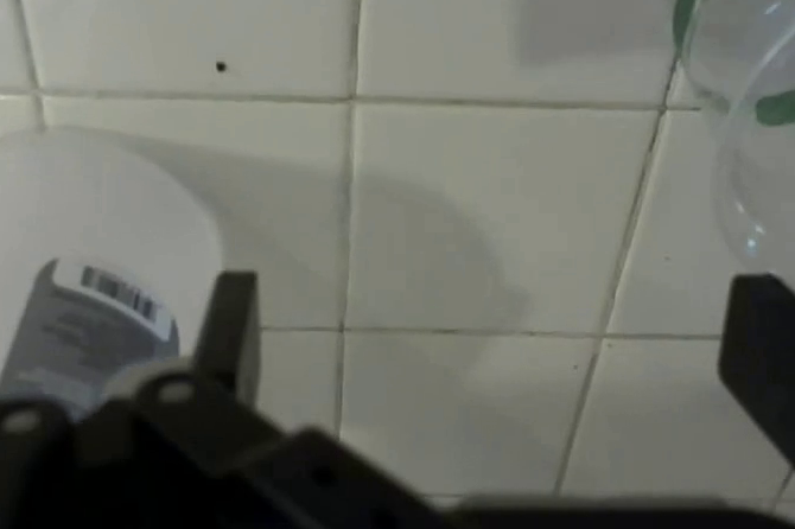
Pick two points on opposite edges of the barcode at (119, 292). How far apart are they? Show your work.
Physical span: about 2.5 cm
Opposite edges: (82, 272), (155, 312)
Span in pixels = sqrt((155 - 82)^2 + (312 - 272)^2) = 83 px
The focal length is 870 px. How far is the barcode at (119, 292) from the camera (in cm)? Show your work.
Distance from the camera = focal length * physical span / span in pixels = 870 * 2.5 / 83 = 26.2 cm
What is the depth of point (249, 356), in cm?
13.7
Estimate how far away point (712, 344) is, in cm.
37.8
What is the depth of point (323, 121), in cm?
31.6
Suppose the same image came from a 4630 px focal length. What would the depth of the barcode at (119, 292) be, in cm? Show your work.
Distance from the camera = focal length * physical span / span in pixels = 4630 * 2.5 / 83 = 139.5 cm
